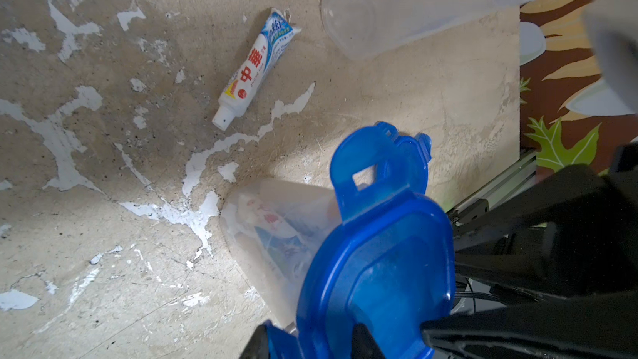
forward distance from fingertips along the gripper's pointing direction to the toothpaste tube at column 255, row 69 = 0.142 m.
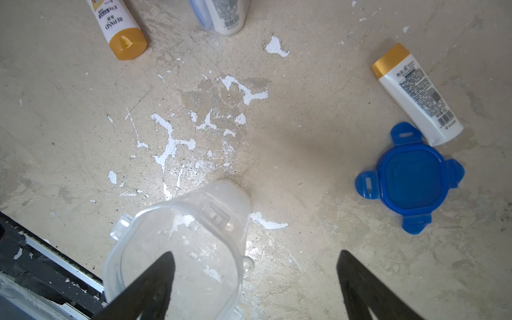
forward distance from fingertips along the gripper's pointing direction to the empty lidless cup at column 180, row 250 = 0.105 m.
